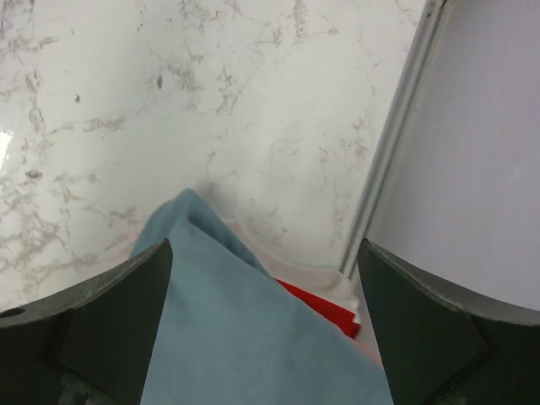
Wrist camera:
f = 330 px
[request] Looking at this frame, how far are the fingertips from the cloth at [239, 342] in inches? Just the number.
[reply] 6.1
